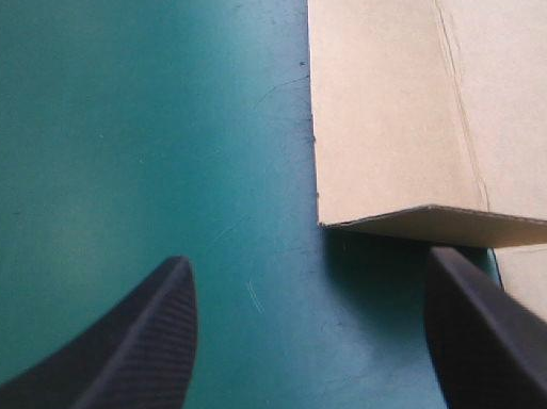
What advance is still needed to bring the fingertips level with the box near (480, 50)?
25.5 cm
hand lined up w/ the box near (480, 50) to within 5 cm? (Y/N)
N
